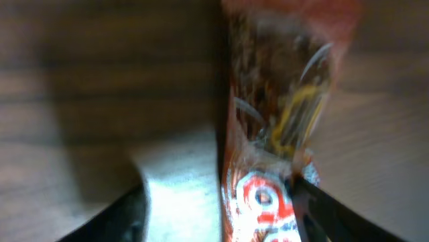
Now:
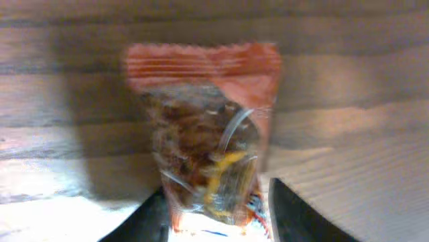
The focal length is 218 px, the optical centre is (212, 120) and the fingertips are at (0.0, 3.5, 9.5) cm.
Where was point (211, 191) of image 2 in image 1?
[282, 122]
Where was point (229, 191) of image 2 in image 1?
[296, 127]
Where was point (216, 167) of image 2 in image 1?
[290, 97]
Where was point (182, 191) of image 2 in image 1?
[252, 119]
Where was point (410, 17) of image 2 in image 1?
out of view
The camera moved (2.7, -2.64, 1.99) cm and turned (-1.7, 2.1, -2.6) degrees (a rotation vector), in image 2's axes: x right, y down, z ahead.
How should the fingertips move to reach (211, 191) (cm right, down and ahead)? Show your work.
Same point in image 1: (282, 122)
Lens distortion: small
Corrected for the turn = (282, 122) rotated by (1.7, -2.1, 2.6) degrees = (273, 119)
Parallax in y = 119 - 191 = -72 px
Pixels from centre = 119 - 120 = -1 px
Depth = (focal length × move down - pixels from centre × move ahead) / parallax = (218 × (-2.64) - (-1) × 1.99) / (-72) = (-575.52 - (-1.99)) / (-72) = -573.53 / (-72) = 8.0 cm
Right of the camera = (x - centre x) × depth / focal length = (211 - 212) × 8.0 / 218 = 0.0 cm
Down from the camera = (y - centre y) × depth / focal length = (191 - 120) × 8.0 / 218 = 2.6 cm
Offset = (right, down, depth) - fingertips = (0.0, 2.6, 8.0) - (0.0, 3.5, 9.5) = (0.0, -0.9, -1.5) cm
Between the fingers? maybe
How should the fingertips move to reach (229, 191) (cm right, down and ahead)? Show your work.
Same point in image 1: (296, 127)
Lens distortion: small
Corrected for the turn = (296, 127) rotated by (1.7, -2.1, 2.6) degrees = (287, 124)
Parallax in y = 124 - 191 = -67 px
Pixels from centre = 124 - 120 = 4 px
Depth = (focal length × move down - pixels from centre × move ahead) / parallax = (218 × (-2.64) - 4 × 1.99) / (-67) = (-575.52 - 7.96) / (-67) = -583.48 / (-67) = 8.7 cm
Right of the camera = (x - centre x) × depth / focal length = (229 - 212) × 8.7 / 218 = 0.7 cm
Down from the camera = (y - centre y) × depth / focal length = (191 - 120) × 8.7 / 218 = 2.8 cm
Offset = (right, down, depth) - fingertips = (0.7, 2.8, 8.7) - (0.0, 3.5, 9.5) = (0.7, -0.7, -0.8) cm
Between the fingers? yes
